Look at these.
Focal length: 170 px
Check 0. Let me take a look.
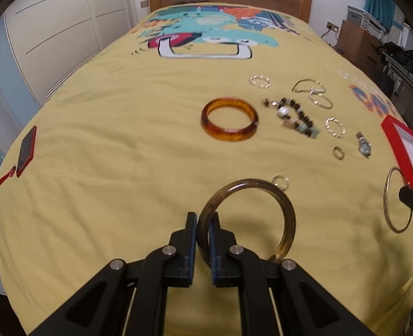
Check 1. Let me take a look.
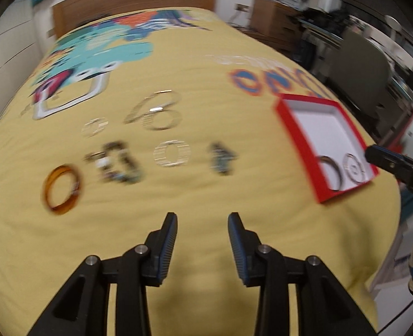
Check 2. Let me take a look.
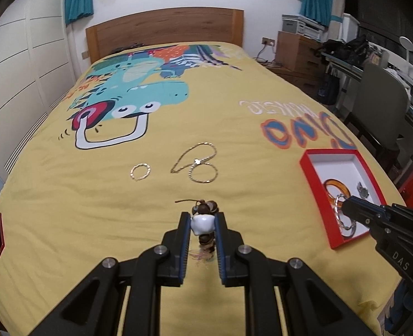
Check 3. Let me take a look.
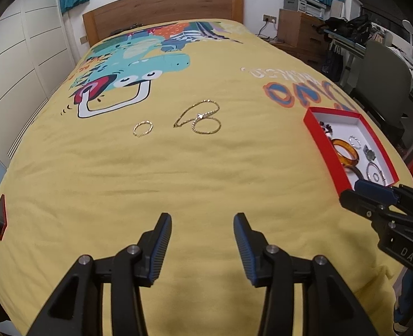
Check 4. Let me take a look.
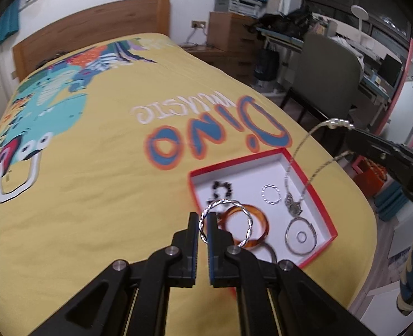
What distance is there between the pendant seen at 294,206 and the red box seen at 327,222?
0.076 m
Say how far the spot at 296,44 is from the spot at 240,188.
1.260 m
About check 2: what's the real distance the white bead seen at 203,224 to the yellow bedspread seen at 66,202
0.330 m
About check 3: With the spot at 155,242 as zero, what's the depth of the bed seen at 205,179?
0.160 m
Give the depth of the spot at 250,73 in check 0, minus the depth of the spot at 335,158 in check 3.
0.058 m
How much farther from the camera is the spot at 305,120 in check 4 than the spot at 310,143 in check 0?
1.238 m
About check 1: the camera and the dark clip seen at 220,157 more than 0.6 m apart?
no
